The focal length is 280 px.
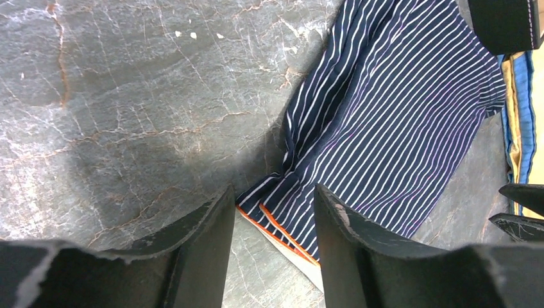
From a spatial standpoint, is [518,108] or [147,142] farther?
[518,108]

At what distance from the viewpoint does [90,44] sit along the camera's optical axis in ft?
0.361

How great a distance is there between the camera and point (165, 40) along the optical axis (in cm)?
12.5

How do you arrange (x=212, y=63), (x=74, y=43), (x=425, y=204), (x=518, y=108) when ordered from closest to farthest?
(x=74, y=43), (x=212, y=63), (x=425, y=204), (x=518, y=108)

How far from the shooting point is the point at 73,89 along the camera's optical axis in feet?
0.357

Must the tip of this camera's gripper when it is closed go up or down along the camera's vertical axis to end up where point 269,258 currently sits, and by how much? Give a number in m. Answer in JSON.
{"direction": "down", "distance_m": 0.047}

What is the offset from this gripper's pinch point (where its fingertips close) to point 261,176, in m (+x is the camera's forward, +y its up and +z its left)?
(0.014, 0.006, 0.007)

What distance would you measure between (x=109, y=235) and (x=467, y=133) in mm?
311

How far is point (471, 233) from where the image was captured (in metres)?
0.348

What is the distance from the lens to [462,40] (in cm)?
24.4

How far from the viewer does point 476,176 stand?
33.5 centimetres

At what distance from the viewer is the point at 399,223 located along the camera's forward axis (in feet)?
0.756

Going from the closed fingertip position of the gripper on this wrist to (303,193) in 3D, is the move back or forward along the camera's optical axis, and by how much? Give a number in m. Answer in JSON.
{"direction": "forward", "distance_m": 0.023}

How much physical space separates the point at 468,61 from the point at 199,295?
0.292 m

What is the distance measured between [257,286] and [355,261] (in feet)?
0.393

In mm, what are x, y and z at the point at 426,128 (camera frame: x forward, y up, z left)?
(236, 23, -128)

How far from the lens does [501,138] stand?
36.4 centimetres

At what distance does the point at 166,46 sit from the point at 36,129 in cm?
6.1

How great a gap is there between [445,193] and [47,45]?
338 millimetres

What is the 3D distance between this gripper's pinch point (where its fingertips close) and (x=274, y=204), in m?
0.017

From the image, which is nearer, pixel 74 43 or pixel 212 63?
pixel 74 43

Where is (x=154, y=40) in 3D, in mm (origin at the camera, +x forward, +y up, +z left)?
(123, 51, 54)

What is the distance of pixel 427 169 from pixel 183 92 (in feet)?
0.694

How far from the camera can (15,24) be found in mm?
98

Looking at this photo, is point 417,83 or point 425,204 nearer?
point 417,83

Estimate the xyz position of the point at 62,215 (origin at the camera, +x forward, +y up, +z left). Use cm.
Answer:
(11.2, -2.5, 8.7)

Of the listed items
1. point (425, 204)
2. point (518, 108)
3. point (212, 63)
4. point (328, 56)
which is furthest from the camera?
point (518, 108)
